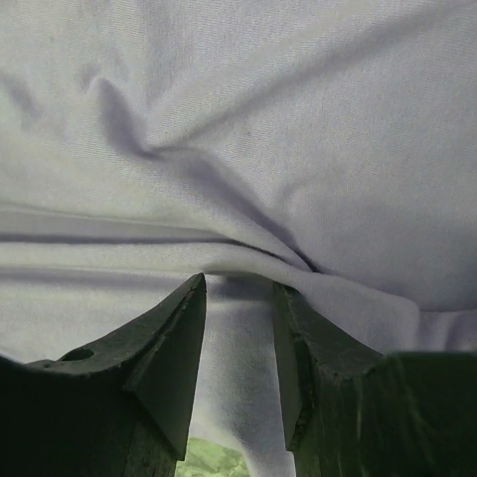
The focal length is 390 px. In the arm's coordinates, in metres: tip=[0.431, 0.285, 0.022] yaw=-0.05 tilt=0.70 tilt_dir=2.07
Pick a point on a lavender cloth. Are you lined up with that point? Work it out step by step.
Lavender cloth: at (274, 119)
Spot straight below the gripper: (248, 276)
Error right in the picture ≈ 0.011 m
Error up in the picture ≈ 0.061 m
Picture right, in the arm's axes = (cos(yaw), sin(yaw)) = (cos(-0.05), sin(-0.05)) = (0.999, -0.050)
Picture up, in the arm's axes = (-sin(yaw), cos(yaw)) = (0.050, 0.999)
Move = error right · picture right + error up · picture up = 0.011 · (0.999, -0.050) + 0.061 · (0.050, 0.999) = (0.014, 0.060) m
New position = tip + move = (0.431, 0.285) + (0.014, 0.060) = (0.445, 0.345) m
Length of the move = √(0.014² + 0.060²) = 0.062 m
Lined up (within 0.02 m)? 0.062 ≥ 0.02, so no
